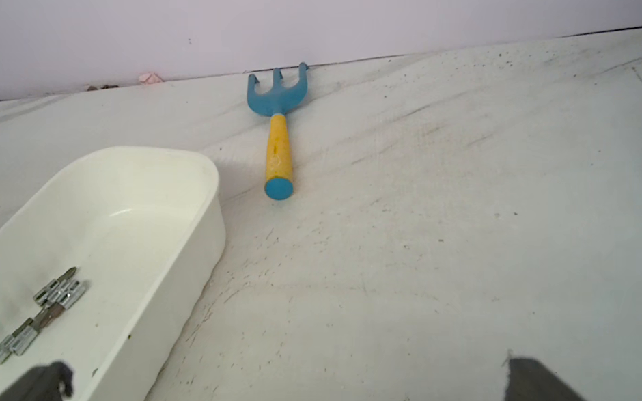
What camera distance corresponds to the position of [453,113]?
46.2 centimetres

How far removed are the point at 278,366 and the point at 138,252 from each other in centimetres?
16.4

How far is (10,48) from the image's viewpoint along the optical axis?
2.001 feet

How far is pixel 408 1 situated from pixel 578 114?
206 mm

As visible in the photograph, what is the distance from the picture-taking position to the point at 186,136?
51.1cm

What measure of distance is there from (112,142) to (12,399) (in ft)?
1.636

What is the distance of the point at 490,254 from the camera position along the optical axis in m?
0.346

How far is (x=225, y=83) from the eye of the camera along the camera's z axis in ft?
1.913

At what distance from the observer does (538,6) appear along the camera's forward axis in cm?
50.4

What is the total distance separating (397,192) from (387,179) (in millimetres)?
19

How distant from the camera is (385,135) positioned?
45.4cm

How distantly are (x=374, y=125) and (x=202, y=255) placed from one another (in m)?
0.221

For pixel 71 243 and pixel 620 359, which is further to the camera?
pixel 71 243

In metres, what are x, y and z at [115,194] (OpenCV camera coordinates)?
(-0.193, -0.006, 0.419)

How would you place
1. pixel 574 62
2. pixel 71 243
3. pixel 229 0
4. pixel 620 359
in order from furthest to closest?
pixel 229 0 > pixel 574 62 > pixel 71 243 > pixel 620 359

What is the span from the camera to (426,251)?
35.5 cm

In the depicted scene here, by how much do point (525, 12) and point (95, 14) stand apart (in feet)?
1.740

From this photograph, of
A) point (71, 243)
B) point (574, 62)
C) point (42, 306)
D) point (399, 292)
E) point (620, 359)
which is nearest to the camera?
point (620, 359)

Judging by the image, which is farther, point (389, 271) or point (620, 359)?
point (389, 271)

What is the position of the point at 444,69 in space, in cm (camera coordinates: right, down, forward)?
(13.8, -14.0, 51.9)

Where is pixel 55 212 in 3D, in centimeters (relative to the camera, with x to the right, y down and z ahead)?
(-23.0, 0.9, 38.3)

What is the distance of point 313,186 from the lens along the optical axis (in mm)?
420

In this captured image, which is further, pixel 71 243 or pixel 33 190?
pixel 33 190
